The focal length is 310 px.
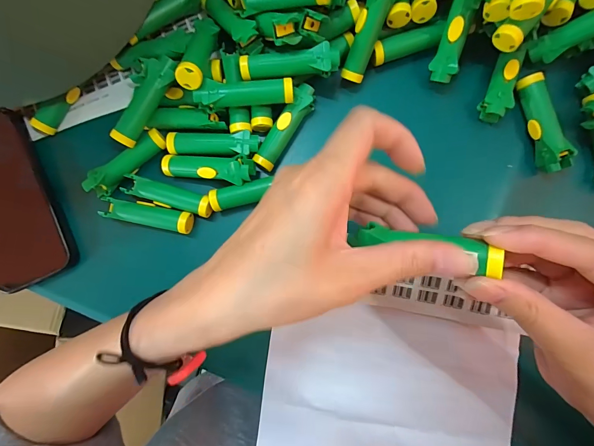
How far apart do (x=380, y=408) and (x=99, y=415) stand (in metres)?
0.217

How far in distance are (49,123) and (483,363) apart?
0.439m

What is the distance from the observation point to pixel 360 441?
265 mm

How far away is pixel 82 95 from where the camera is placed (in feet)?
0.971

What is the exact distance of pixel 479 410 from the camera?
0.260m

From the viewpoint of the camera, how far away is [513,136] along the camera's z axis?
10.62 inches

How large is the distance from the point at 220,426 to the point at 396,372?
0.171 meters

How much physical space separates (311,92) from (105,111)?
20.3cm

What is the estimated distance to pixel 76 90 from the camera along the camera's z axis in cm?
28.8

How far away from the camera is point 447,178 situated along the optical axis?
0.985 feet

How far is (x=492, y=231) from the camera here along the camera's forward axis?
14.8 centimetres

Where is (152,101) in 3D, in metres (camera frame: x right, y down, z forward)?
(-0.123, -0.103, 0.265)

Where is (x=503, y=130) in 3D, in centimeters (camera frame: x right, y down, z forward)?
(18.0, -8.1, 27.1)

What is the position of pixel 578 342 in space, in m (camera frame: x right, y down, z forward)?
(0.131, 0.055, 0.145)

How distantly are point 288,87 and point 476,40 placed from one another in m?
0.171

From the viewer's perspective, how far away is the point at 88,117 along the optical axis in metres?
0.304

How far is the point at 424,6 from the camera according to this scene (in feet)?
0.806

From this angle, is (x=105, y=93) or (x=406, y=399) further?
(x=105, y=93)

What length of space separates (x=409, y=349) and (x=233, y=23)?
12.23 inches

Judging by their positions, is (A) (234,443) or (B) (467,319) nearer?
(B) (467,319)

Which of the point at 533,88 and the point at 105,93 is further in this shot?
the point at 105,93
